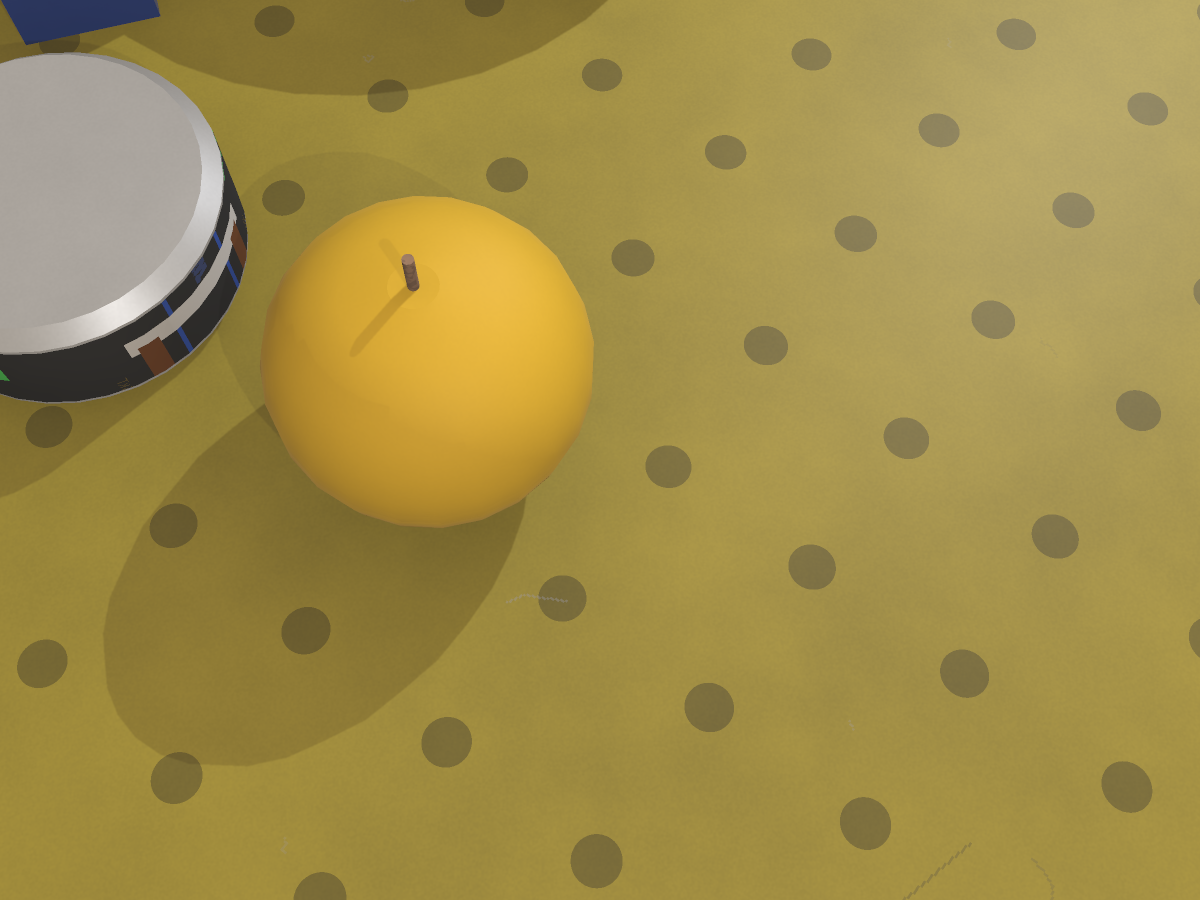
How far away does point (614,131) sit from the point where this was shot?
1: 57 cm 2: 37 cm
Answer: 2
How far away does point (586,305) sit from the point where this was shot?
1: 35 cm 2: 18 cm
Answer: 1
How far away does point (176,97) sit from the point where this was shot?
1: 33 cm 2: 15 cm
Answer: 1
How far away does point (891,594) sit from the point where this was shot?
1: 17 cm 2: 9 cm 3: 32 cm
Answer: 3
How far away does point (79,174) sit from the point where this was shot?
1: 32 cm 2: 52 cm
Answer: 1
